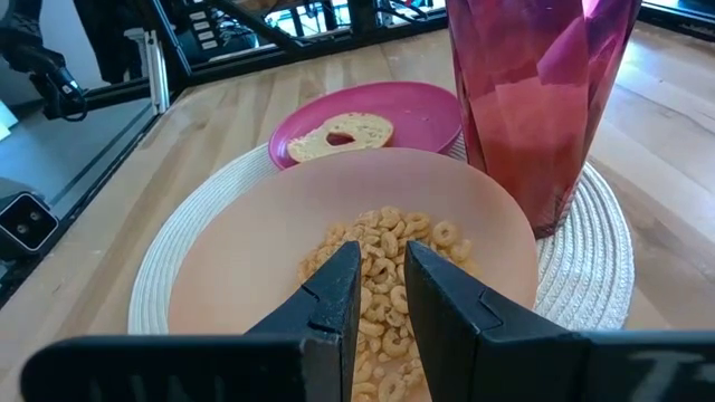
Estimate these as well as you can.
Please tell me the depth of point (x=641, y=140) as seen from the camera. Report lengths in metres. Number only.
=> 0.302
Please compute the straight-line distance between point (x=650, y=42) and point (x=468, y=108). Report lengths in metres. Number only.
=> 0.413
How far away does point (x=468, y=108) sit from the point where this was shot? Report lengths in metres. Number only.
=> 0.202
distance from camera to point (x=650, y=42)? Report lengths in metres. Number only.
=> 0.446
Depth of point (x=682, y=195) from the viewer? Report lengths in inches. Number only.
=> 9.7
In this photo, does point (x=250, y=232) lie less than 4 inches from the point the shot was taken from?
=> no
